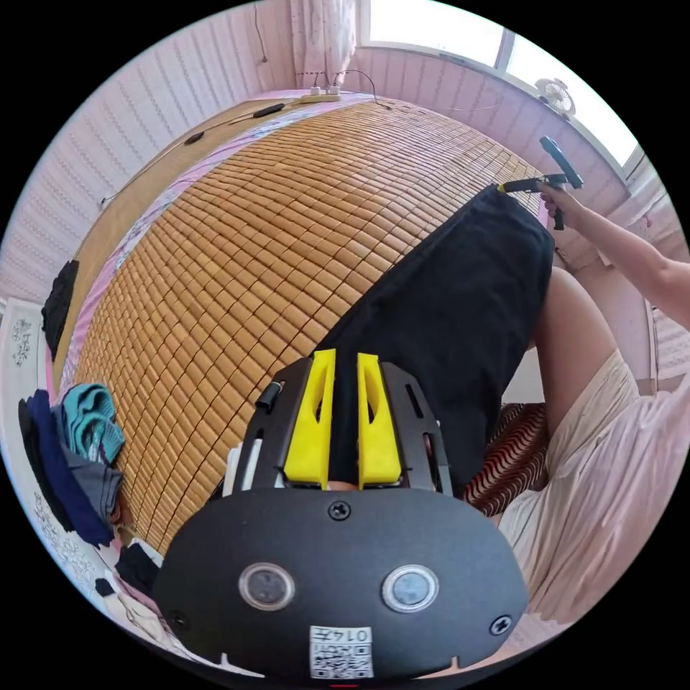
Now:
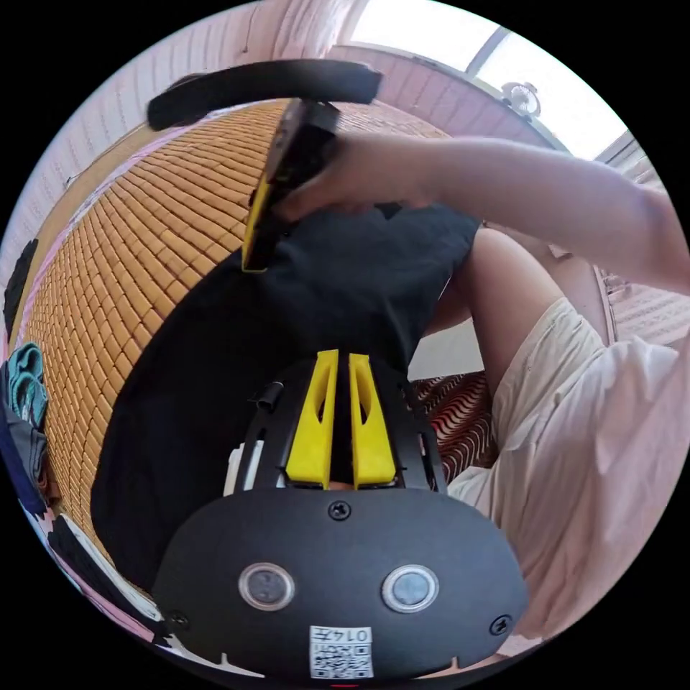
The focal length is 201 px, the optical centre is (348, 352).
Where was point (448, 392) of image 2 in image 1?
[511, 421]
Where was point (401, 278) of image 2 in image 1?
[495, 341]
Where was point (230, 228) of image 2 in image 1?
[335, 283]
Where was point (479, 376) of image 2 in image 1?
[539, 409]
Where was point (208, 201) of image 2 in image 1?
[298, 245]
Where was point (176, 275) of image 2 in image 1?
[286, 333]
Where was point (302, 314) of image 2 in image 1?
[425, 385]
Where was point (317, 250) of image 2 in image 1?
[430, 318]
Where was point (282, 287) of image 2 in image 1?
[407, 361]
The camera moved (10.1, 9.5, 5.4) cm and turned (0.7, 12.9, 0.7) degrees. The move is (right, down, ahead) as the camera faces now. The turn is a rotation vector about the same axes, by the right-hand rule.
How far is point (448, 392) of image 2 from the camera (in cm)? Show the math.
Match in image 1: (511, 421)
Lens distortion: too large to triangulate
Depth: about 49.5 cm
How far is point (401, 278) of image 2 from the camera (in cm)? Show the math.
Match in image 1: (495, 341)
Lens distortion: too large to triangulate
Depth: about 29.0 cm
